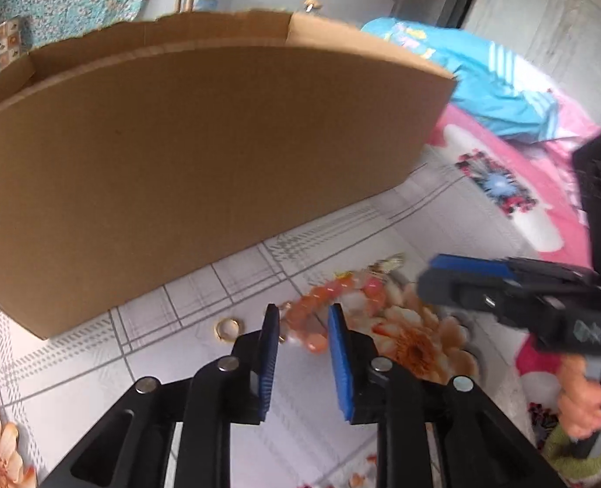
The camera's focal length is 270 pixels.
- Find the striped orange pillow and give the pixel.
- I can't tell, because I don't see any striped orange pillow.
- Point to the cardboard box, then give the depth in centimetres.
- 195,165, 8.5 centimetres
